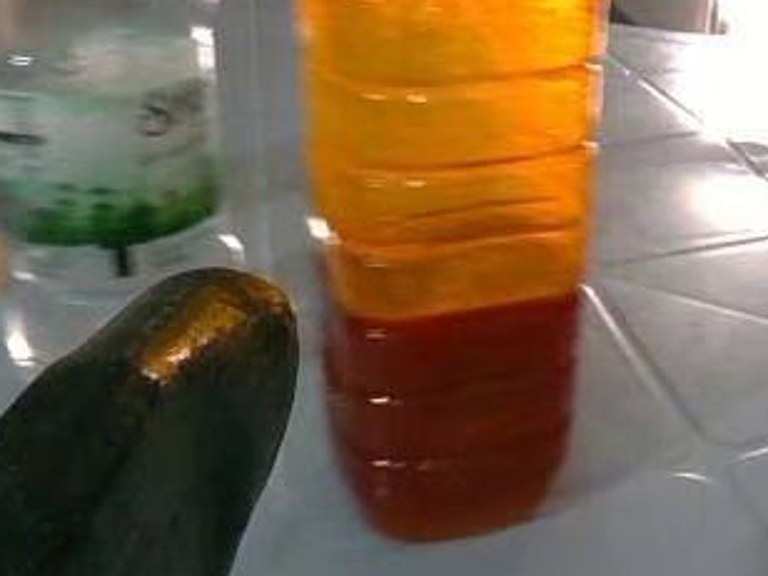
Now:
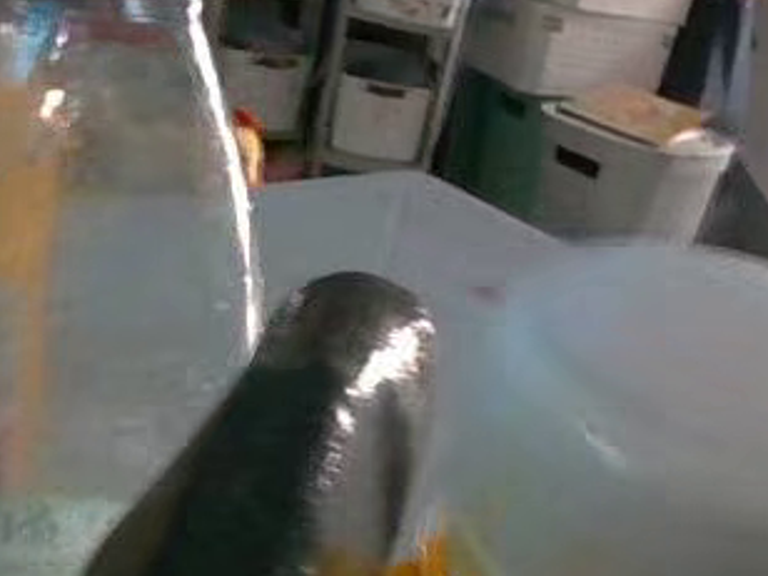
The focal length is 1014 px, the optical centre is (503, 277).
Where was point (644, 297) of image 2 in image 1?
out of view
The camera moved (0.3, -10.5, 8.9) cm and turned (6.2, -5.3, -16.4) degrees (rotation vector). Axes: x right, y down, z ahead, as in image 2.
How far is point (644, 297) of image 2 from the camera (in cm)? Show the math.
Same point in image 1: out of view, so can't triangulate
Estimated depth ≈ 6.9 cm
